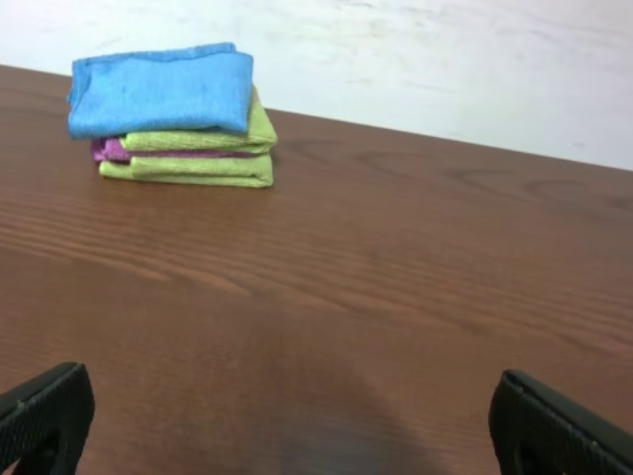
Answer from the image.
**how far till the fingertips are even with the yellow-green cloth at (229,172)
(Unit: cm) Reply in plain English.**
Approximately 34.3 centimetres.

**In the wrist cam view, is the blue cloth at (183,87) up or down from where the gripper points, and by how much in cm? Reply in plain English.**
Nudge it 1.6 centimetres up.

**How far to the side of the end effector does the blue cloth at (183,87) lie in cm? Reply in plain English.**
Around 10.0 centimetres to the left.

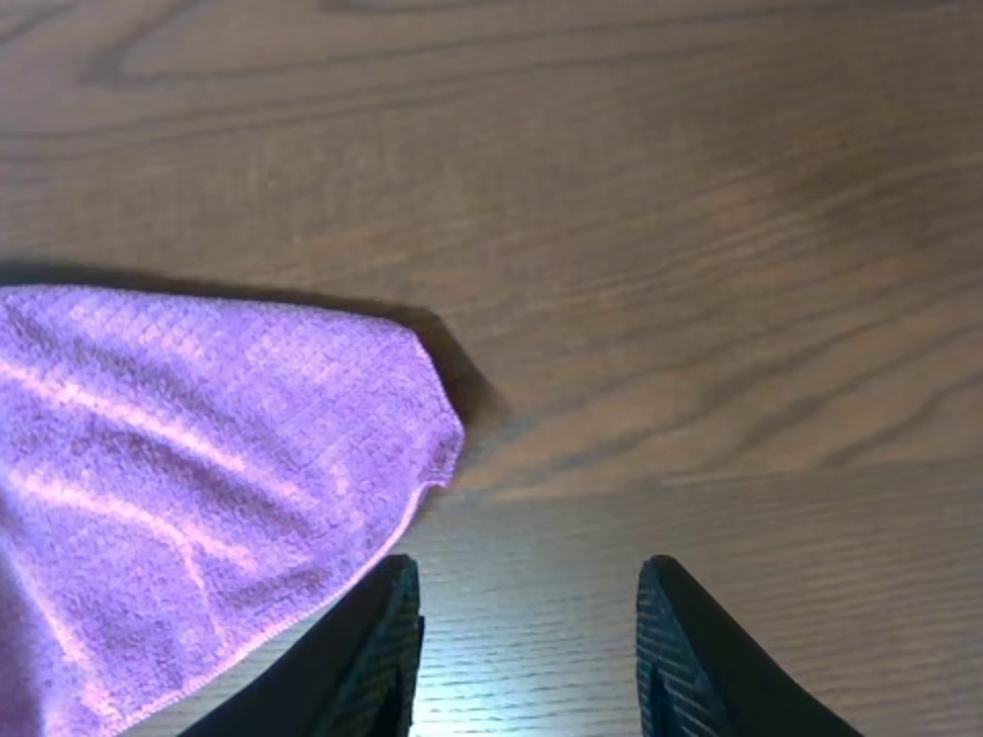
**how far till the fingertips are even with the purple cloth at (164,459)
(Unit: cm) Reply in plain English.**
Approximately 17.8 centimetres.

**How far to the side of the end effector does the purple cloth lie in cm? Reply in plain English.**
Around 16.2 centimetres to the left.

